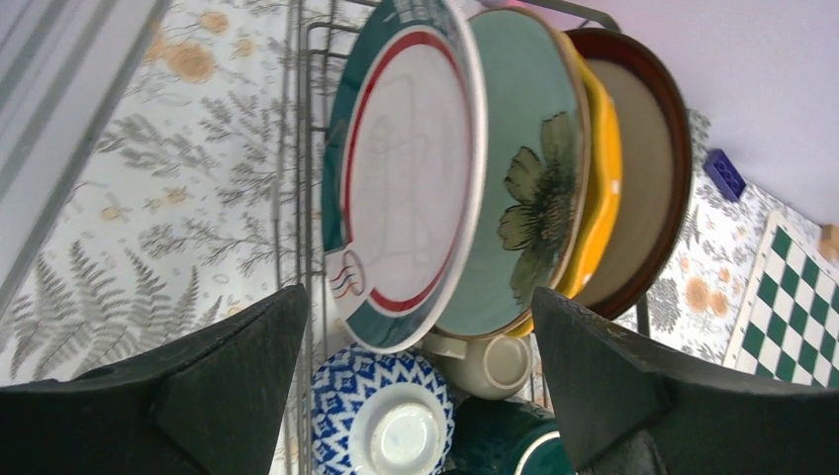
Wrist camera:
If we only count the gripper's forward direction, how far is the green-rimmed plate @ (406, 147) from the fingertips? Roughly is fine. For the fingertips to be even with the green-rimmed plate @ (406, 147), the arm must advance 11 centimetres.
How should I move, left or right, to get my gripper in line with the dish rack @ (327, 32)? Aligning the TCP with the dish rack @ (327, 32) requires a shift to the left.
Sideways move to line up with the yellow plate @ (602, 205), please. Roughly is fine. In the left-right direction, the yellow plate @ (602, 205) is displaced from the claw by 9 centimetres to the right.
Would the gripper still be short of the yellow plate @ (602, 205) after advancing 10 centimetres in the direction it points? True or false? False
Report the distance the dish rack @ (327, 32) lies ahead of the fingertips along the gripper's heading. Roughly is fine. The forward offset of the dish rack @ (327, 32) from the gripper's fingertips along the tool axis is 28 centimetres.
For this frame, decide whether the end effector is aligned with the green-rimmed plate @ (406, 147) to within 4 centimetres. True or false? True
